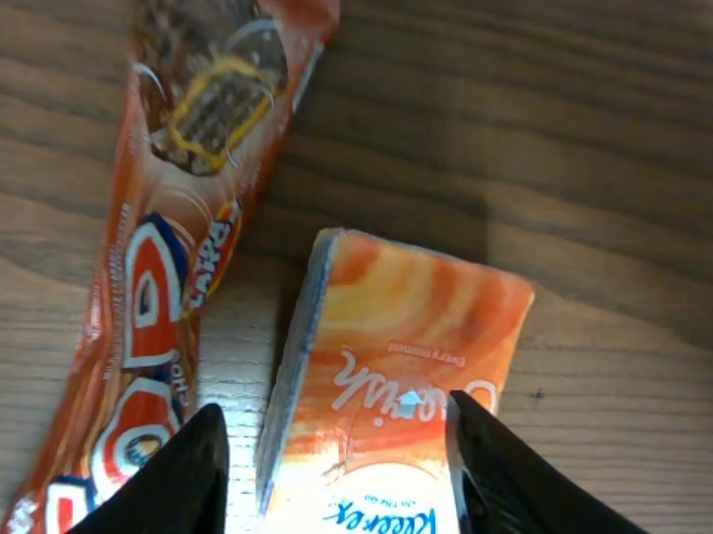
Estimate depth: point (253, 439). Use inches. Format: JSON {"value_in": 5.3}
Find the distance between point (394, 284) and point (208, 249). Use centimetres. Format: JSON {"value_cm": 4.3}
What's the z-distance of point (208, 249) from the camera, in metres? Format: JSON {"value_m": 0.107}
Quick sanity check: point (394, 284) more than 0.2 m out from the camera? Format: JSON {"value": false}
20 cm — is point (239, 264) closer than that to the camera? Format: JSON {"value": true}
